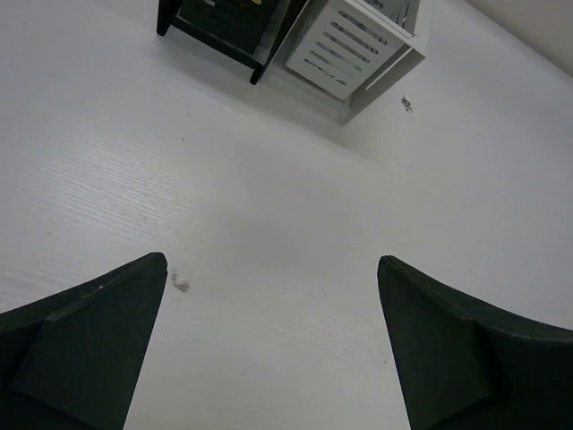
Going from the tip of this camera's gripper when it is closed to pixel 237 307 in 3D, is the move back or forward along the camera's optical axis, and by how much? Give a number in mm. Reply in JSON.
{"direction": "forward", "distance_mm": 152}

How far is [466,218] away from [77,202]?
1.377 feet

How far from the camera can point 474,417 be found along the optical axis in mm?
76

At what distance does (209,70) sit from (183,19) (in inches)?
1.95

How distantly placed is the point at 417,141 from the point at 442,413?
39.0 cm

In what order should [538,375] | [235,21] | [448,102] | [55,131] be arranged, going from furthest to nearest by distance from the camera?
[448,102] > [235,21] > [55,131] > [538,375]

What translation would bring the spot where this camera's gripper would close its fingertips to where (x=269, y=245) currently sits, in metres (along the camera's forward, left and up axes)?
(0.176, 0.007, -0.006)

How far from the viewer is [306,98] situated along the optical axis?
0.378 meters

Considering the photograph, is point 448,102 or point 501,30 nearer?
point 448,102

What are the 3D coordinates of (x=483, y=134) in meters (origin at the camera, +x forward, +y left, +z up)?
(0.481, -0.279, 0.119)

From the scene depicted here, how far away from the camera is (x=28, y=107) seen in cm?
27.2

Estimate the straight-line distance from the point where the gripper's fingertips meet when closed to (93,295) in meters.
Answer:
0.071

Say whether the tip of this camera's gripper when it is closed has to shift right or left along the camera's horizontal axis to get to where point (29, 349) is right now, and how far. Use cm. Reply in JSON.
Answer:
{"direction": "left", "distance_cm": 4.6}

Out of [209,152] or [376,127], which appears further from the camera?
[376,127]

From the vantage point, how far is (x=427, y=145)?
1.422 feet

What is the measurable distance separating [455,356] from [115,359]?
96mm

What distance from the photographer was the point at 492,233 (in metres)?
0.444

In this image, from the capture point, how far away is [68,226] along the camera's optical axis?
265 millimetres

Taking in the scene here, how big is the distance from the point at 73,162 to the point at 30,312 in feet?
0.758

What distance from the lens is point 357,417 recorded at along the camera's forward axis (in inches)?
12.62

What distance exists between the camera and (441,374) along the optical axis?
0.292ft

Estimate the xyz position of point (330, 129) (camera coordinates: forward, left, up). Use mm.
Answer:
(381, -52, 99)

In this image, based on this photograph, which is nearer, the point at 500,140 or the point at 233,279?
the point at 233,279

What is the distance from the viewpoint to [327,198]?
0.361 m

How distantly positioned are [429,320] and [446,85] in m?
0.469

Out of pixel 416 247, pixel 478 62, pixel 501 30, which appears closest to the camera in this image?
pixel 416 247

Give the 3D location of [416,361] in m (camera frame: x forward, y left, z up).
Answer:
(0.105, -0.041, -0.043)
